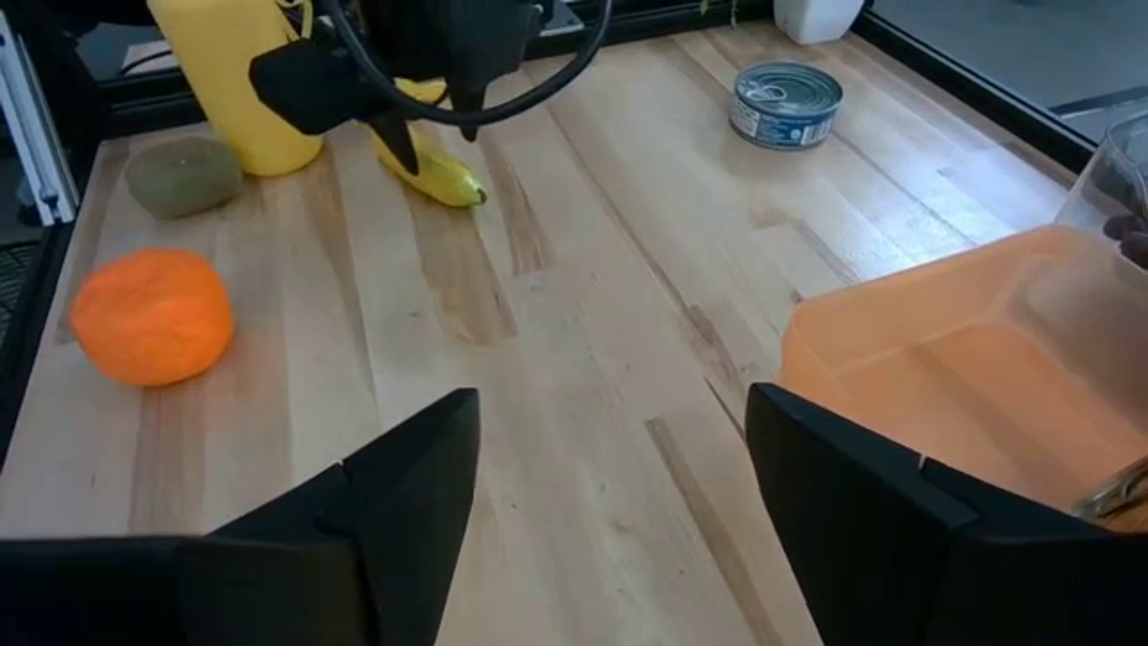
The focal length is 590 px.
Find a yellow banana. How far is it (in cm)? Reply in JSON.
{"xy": [443, 180], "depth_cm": 41.5}
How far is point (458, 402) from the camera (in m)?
0.098
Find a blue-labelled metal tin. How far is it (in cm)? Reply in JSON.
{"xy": [786, 96], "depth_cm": 46.8}
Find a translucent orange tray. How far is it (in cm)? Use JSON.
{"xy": [974, 352], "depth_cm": 33.4}
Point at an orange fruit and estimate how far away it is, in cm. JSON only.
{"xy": [153, 325], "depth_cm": 29.2}
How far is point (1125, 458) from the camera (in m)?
0.290
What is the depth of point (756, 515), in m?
0.276
